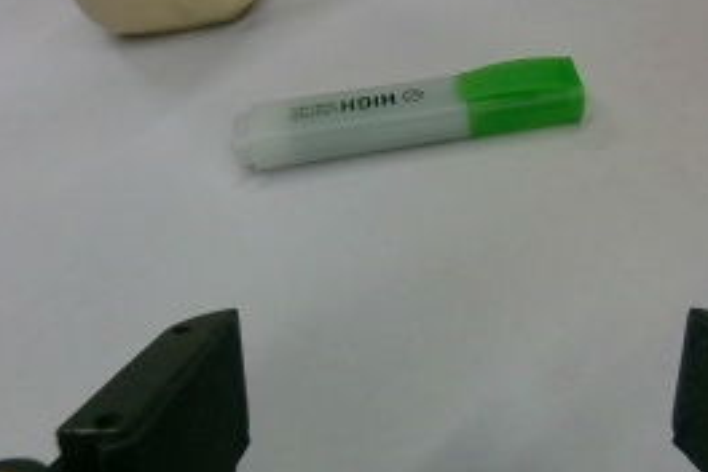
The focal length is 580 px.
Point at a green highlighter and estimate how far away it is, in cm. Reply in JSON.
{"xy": [408, 108], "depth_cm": 20.7}
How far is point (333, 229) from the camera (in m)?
0.201
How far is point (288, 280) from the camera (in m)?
0.191
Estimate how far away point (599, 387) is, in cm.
15.8
